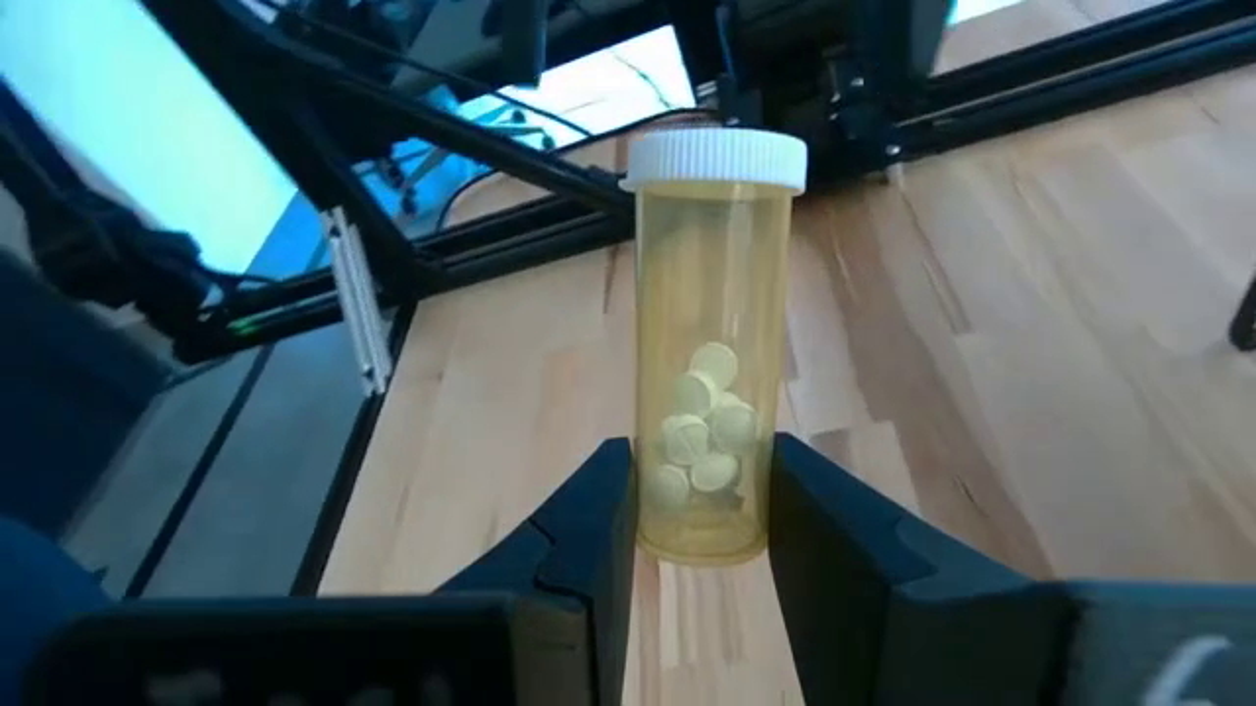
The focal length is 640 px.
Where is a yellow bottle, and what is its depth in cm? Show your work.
Pixel: (717, 177)
Edge pixels: (674, 559), (720, 128)
Apparent span = √((720 - 674)² + (559 - 128)²) = 433 px
Physical span ≈ 6.3 cm
Distance = focal length · physical span / apparent span = 640 · 6.3 / 433 = 9.3 cm
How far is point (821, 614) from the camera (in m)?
0.07
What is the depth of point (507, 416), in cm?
43.7
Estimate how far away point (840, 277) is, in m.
0.41
